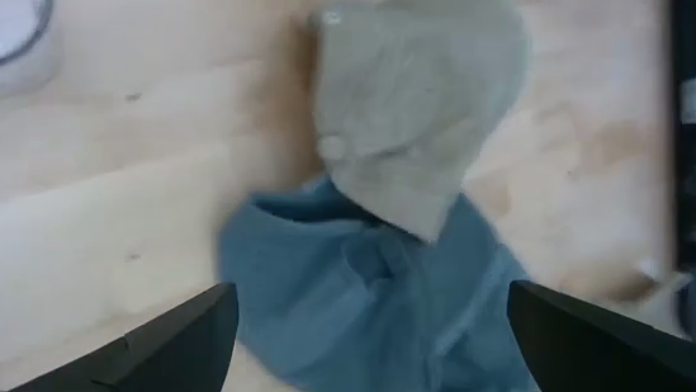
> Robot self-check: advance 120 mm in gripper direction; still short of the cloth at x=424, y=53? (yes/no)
yes
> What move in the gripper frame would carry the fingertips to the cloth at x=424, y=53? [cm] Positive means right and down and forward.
[5.1, -6.8, 19.5]
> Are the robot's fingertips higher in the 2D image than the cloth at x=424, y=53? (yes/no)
no
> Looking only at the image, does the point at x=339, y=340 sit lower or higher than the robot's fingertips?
lower
